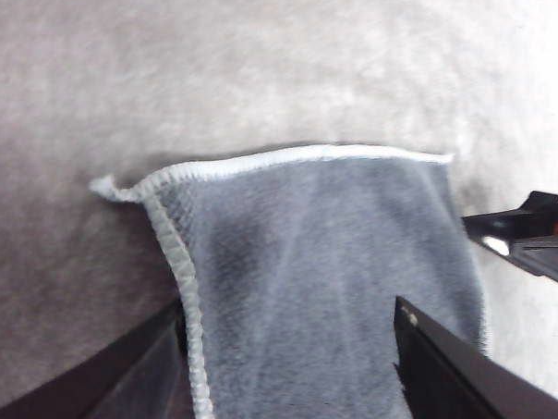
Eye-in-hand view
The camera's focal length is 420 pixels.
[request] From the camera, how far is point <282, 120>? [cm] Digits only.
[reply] 18
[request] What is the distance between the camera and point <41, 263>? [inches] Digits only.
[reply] 5
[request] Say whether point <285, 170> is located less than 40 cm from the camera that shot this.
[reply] yes
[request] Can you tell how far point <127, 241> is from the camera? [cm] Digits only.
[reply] 13
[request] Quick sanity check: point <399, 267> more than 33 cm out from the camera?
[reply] no
